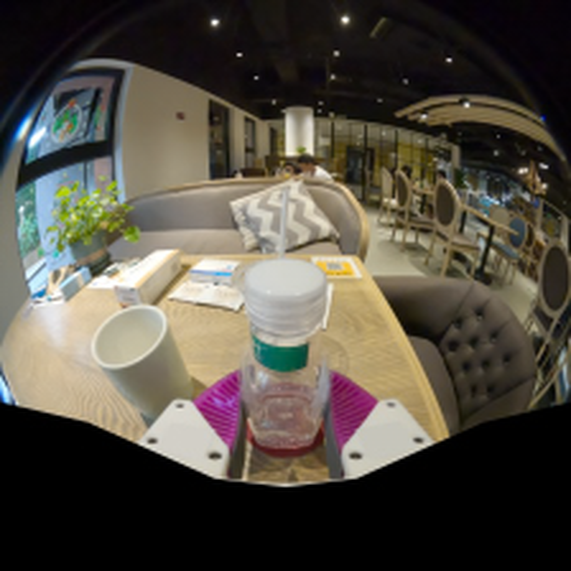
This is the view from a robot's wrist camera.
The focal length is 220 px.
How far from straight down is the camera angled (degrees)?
about 58 deg
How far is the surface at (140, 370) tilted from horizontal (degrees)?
about 90 deg
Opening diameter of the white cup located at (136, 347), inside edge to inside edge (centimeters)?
about 7.9 cm
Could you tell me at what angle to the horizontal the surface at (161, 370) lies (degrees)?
about 88 deg
